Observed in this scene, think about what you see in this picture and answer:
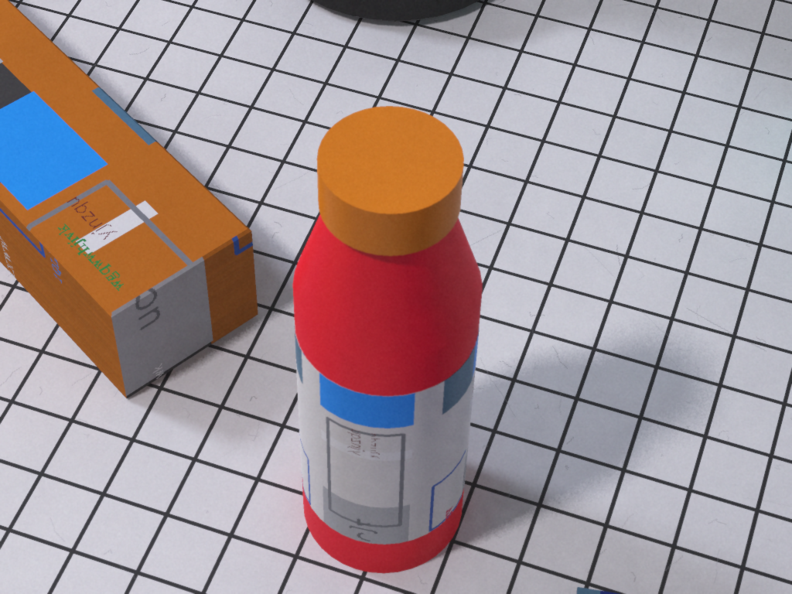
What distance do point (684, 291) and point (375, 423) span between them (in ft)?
0.485

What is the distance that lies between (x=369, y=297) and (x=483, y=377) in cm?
12.7

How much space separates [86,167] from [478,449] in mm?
134

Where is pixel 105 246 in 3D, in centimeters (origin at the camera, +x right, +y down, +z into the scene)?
(-7.8, -1.4, 45.2)

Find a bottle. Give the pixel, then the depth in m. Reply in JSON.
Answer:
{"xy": [386, 342], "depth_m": 0.360}

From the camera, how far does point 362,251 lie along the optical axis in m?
0.348

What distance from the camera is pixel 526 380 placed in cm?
47.5

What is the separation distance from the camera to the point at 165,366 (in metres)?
0.470

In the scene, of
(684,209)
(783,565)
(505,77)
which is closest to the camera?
(783,565)

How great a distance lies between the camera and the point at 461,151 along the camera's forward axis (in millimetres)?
345

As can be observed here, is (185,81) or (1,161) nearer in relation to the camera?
(1,161)

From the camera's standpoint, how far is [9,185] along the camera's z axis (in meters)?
0.465

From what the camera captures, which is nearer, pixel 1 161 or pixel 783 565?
pixel 783 565

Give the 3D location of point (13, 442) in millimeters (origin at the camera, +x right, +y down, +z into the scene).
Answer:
(-104, 39, 459)

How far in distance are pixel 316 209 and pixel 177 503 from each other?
0.360ft

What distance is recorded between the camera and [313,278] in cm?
36.2

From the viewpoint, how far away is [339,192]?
338mm

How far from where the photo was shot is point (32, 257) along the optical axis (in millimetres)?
468
